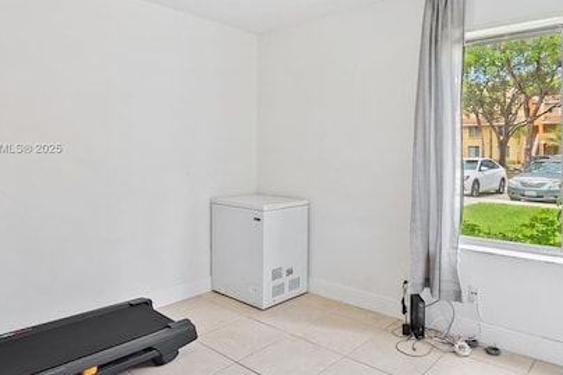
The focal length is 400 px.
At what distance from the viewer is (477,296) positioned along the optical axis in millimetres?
2682

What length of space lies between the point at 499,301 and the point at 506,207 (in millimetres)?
638

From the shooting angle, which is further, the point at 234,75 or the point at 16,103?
the point at 234,75

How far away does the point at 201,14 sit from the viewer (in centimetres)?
355

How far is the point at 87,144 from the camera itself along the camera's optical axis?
3.11m

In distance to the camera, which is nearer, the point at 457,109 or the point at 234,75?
the point at 457,109

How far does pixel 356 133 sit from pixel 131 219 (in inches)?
76.2

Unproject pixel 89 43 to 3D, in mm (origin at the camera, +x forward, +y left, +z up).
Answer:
(3045, 1389, 1066)

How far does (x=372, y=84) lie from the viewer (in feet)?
10.3

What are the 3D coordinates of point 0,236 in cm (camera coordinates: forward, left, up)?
(279, 174, -29)

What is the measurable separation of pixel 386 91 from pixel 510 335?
1.92m

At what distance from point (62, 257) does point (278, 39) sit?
8.44 feet

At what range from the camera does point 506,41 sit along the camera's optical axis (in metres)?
2.54

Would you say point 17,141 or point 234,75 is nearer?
point 17,141

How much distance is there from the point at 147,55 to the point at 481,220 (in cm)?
292

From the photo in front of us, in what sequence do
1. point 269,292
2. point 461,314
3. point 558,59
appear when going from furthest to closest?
point 269,292, point 461,314, point 558,59

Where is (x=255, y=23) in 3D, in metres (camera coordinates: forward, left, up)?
(3.71, 0.23, 1.56)

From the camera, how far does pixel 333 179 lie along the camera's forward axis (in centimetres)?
352

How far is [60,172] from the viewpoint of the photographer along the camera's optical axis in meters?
3.00

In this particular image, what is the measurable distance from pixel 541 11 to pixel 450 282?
184 centimetres

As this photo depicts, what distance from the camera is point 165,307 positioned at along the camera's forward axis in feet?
11.7

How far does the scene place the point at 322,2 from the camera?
123 inches

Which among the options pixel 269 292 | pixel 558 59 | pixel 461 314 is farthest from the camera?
pixel 269 292
